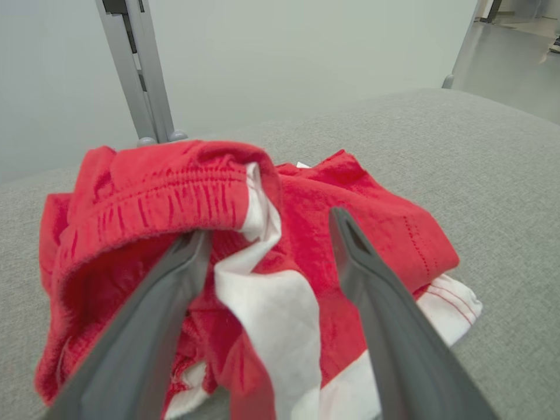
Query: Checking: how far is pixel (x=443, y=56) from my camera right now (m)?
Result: Approximately 0.891 m.
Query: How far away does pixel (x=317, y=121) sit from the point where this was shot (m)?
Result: Approximately 0.366 m.
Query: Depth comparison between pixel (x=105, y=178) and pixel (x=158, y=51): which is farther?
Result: Pixel (x=158, y=51).
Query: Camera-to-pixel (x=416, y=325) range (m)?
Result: Approximately 0.064 m.
